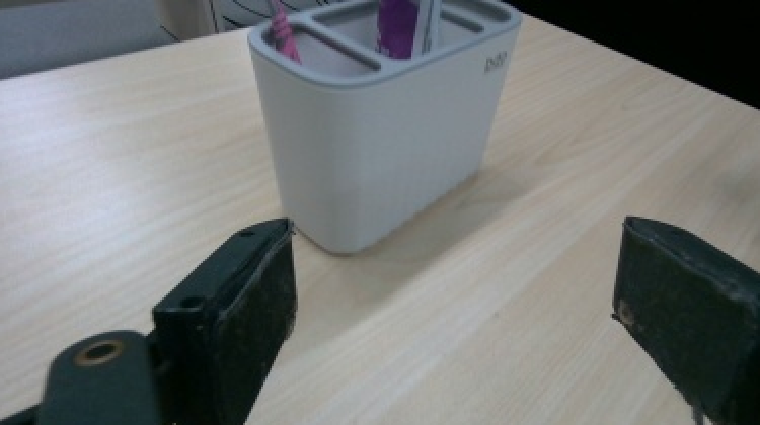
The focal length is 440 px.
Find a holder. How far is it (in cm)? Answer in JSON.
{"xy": [384, 110], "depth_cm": 19.6}
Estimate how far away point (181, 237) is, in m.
0.255
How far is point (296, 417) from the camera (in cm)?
19.0
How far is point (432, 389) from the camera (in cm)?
20.5
